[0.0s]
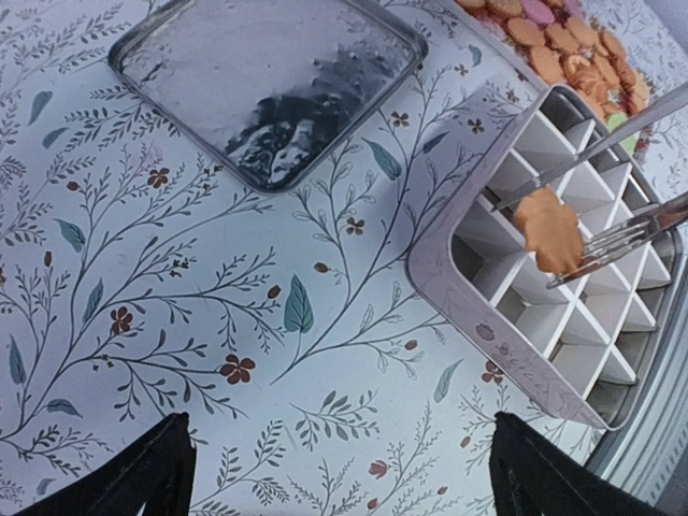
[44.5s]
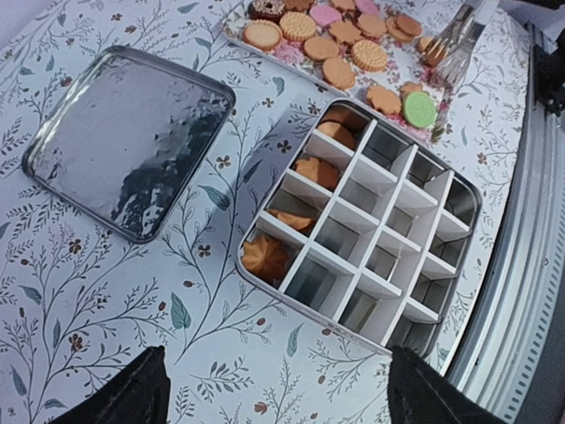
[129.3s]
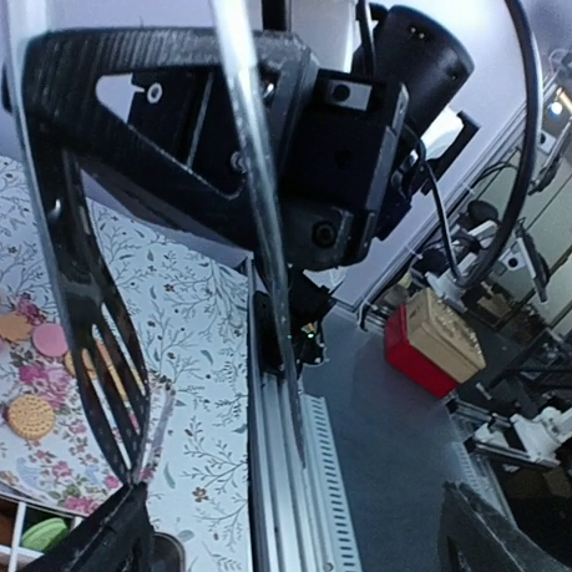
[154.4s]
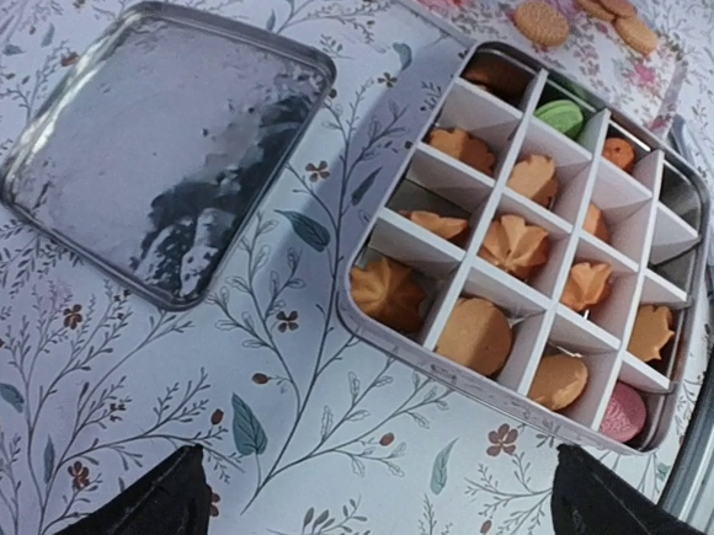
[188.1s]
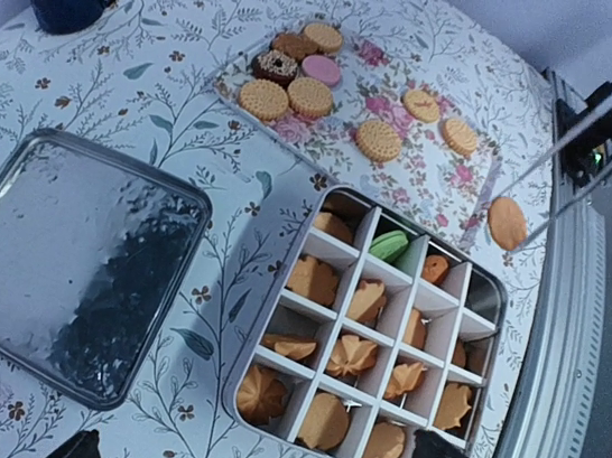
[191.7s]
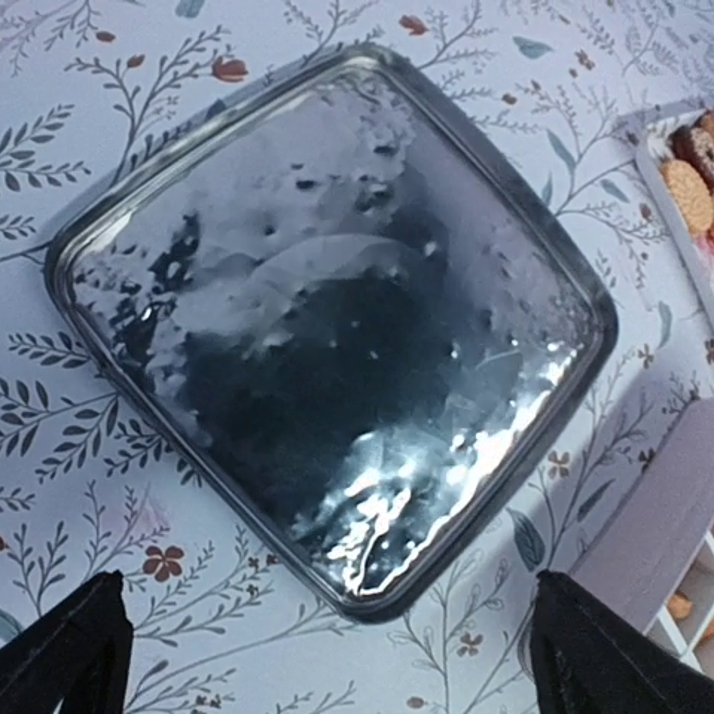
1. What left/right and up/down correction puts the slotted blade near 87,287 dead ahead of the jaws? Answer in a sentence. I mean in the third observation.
You'd go 4.3 centimetres left and 5.3 centimetres up.
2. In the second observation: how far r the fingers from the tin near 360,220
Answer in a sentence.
The fingertips are 18.7 centimetres from the tin near 360,220.
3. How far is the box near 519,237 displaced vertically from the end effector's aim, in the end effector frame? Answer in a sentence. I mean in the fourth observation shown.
I'd say 1.2 centimetres up.
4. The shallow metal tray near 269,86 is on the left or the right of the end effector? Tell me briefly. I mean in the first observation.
Left!
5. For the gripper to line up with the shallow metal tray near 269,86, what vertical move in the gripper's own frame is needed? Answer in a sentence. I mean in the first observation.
Offset is 9.1 centimetres up.
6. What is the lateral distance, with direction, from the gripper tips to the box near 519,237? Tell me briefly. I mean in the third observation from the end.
6.8 centimetres right, approximately.
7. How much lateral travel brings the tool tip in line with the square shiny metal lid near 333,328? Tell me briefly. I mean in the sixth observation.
Looks like 0.1 centimetres right.
